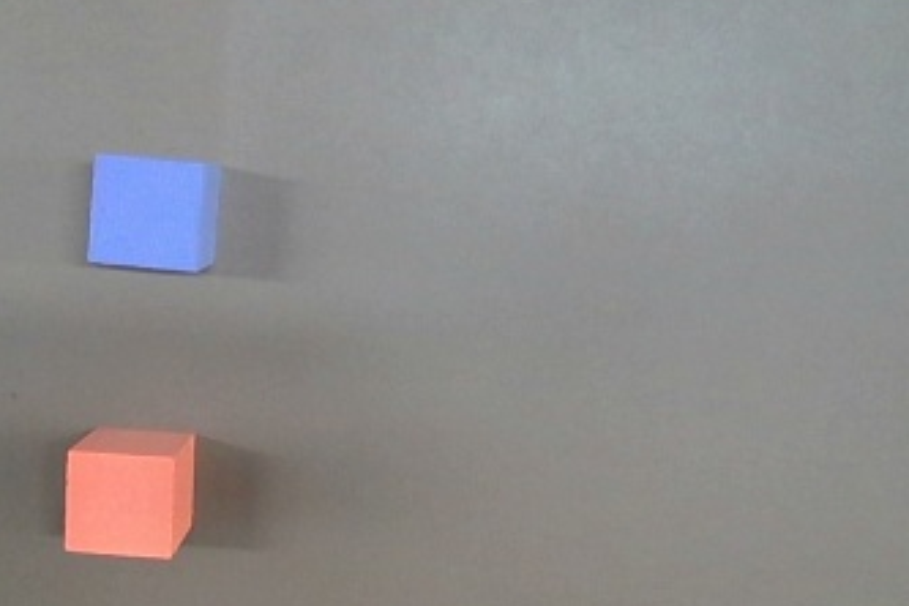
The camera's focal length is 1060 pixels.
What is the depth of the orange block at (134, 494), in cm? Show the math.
Real size ≈ 7.5 cm
Edges: (64, 494), (195, 494)
Size in the image = 195 − 64 = 131 px
Distance = focal length × real size / size in the image = 1060 × 7.5 / 131 = 60.7 cm
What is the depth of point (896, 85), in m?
0.619
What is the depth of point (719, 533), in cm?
65.7
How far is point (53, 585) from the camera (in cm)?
67.1
